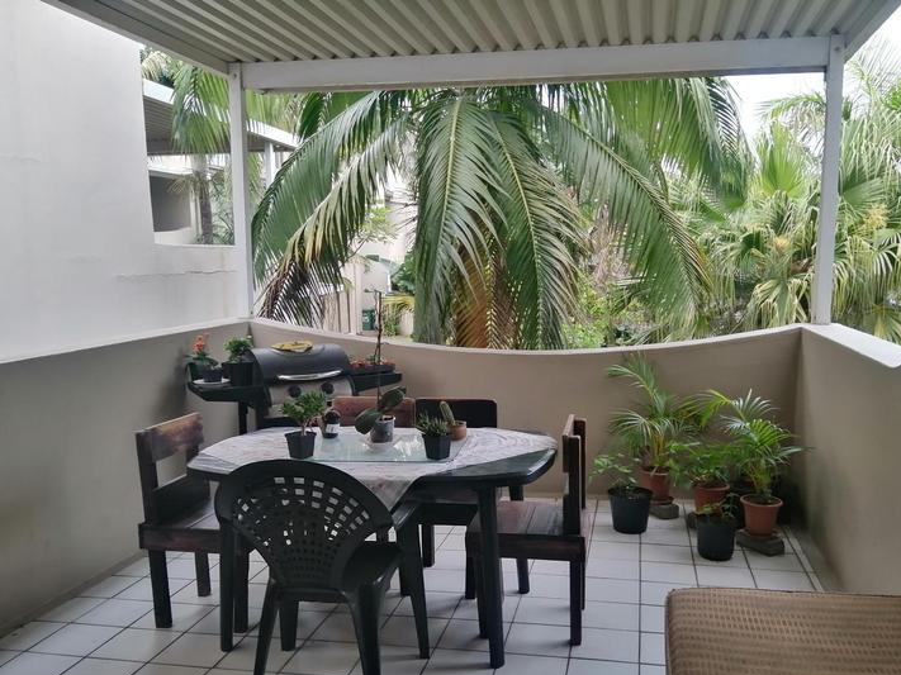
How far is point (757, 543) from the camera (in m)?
3.873
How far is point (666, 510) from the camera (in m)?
4.764
